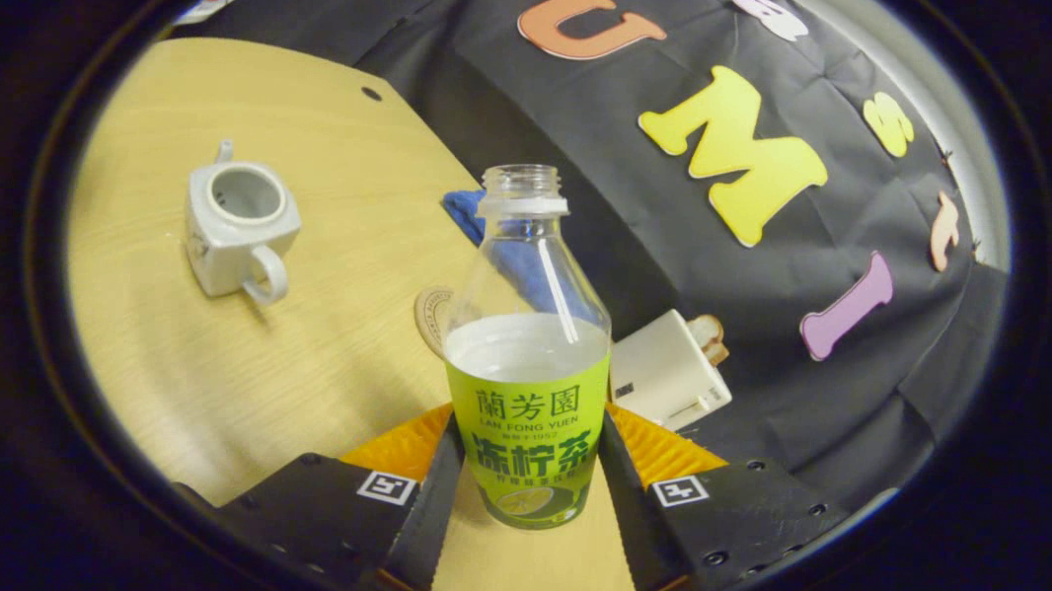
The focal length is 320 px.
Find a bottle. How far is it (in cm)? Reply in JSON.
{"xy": [527, 344], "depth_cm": 9.4}
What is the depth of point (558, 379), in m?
0.09
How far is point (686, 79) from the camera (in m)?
0.53
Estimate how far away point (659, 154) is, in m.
0.56
